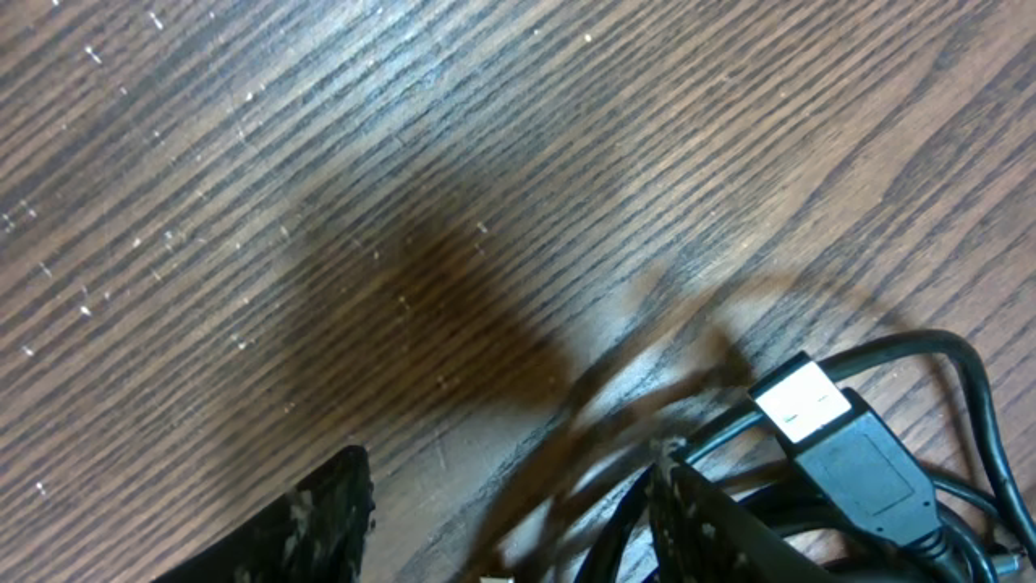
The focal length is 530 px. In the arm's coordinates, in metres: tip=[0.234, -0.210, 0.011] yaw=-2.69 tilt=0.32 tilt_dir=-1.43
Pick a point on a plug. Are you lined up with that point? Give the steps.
Plug: at (842, 441)
Spot straight below the gripper: (505, 429)
Offset right in the picture ≈ 0.057 m
Offset up in the picture ≈ 0.009 m (measured parallel to the ground, though from here the point appears below the landing spot)
Picture right, in the arm's axes = (cos(yaw), sin(yaw)) = (cos(-2.69), sin(-2.69)) = (-0.900, -0.436)
Picture up, in the arm's axes = (-sin(yaw), cos(yaw)) = (0.436, -0.900)
Move = offset right * picture right + offset up * picture up = 0.057 * (-0.900, -0.436) + 0.009 * (0.436, -0.900) = (-0.047, -0.033) m
Goal = tip + move = (0.234, -0.210) + (-0.047, -0.033) = (0.187, -0.243) m
Length of the move = sqrt((-0.047)^2 + (-0.033)^2) = 0.057 m
Lined up (within 0.02 m)? 0.057 >= 0.02, so no
